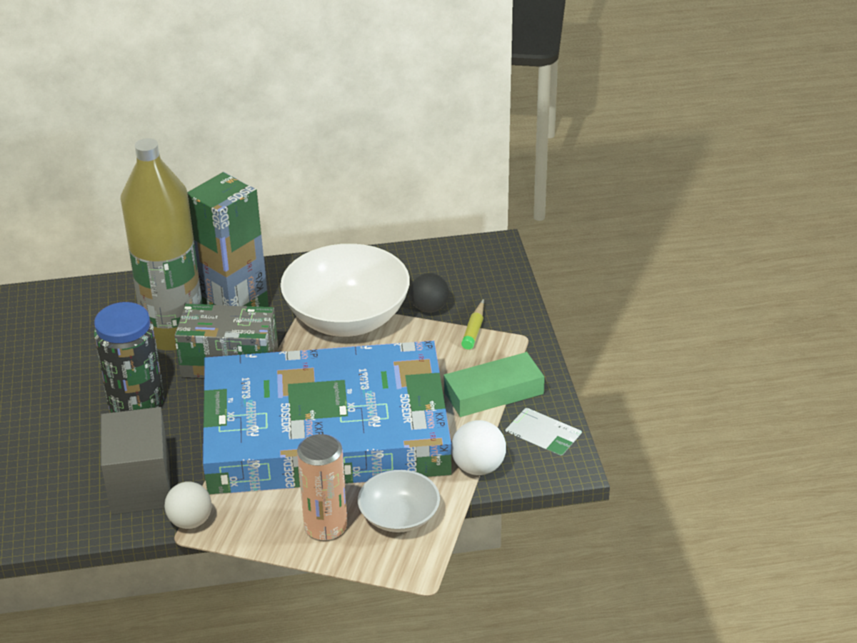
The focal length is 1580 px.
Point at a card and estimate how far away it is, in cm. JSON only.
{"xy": [543, 431], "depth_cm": 206.1}
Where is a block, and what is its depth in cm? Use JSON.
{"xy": [493, 384], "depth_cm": 208.7}
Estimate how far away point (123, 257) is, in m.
2.48
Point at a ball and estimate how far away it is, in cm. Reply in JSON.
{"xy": [188, 505], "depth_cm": 189.7}
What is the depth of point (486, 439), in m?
1.96
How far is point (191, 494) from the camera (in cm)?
190.2
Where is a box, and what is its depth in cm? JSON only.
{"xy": [222, 334], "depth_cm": 210.7}
